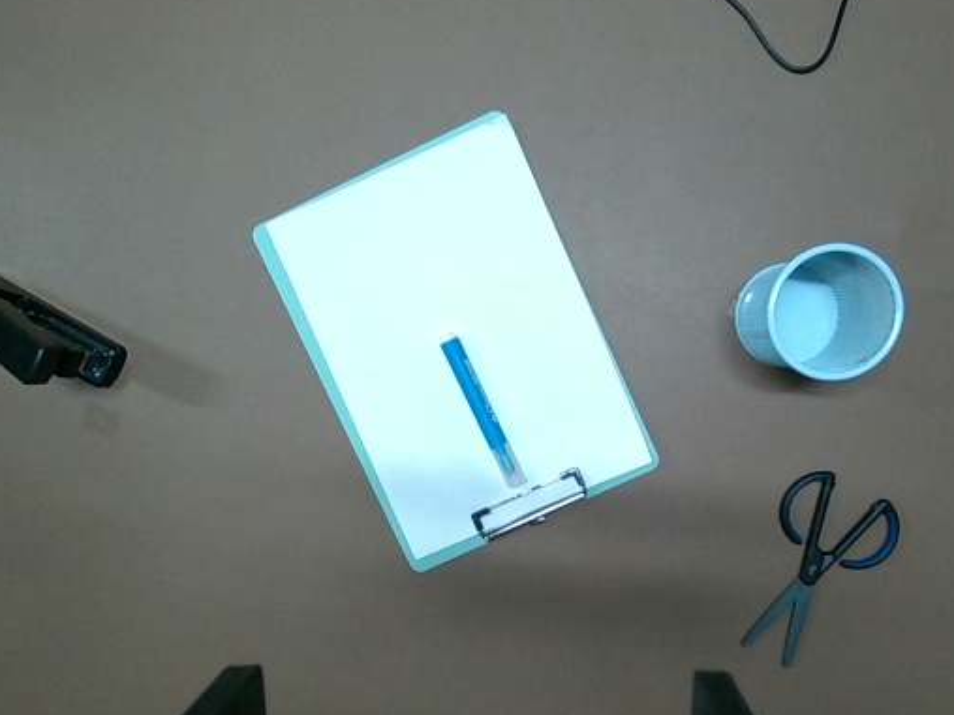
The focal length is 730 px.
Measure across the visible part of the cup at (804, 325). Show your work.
Real size ~ 11.5 cm
Endpoints: (747, 351), (898, 283)
Size in pixels = sqrt((898 - 747)**2 + (351 - 283)**2) = 166 px
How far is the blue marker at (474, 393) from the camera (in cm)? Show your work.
Real size ~ 12.8 cm
Endpoints: (449, 340), (518, 485)
Size in pixels = sqrt((518 - 449)**2 + (485 - 340)**2) = 161 px
Distance = focal length * real size / size in pixels = 730 * 12.8 / 161 = 58.0 cm
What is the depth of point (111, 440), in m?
0.600
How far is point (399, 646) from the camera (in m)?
0.607
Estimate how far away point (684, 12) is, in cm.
55.2
